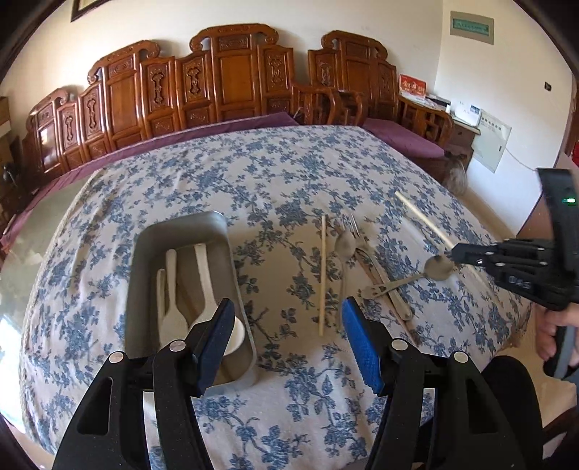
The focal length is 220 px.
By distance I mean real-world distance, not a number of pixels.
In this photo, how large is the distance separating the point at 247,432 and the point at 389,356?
0.17 meters

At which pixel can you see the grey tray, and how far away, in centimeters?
(145, 246), 24.6 centimeters

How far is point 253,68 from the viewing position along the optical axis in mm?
982

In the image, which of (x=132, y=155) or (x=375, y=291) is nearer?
(x=375, y=291)

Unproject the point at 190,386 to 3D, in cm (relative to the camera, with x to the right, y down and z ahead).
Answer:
(-3.4, 4.9, 6.1)

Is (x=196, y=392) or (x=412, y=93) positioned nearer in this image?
(x=196, y=392)

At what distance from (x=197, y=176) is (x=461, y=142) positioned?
1.73 metres

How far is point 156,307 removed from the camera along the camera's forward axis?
22.6cm

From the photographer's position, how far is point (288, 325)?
0.750 feet

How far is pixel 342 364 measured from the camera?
0.654ft

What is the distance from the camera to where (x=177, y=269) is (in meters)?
0.27

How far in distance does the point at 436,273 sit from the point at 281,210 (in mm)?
261

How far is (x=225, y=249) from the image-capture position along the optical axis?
296mm

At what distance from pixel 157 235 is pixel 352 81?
60.32 inches

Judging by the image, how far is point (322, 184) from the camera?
42.4 centimetres

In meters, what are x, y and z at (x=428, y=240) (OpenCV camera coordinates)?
(0.236, -0.009, 0.325)

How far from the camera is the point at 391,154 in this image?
57.3 centimetres

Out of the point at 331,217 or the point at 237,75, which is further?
the point at 237,75
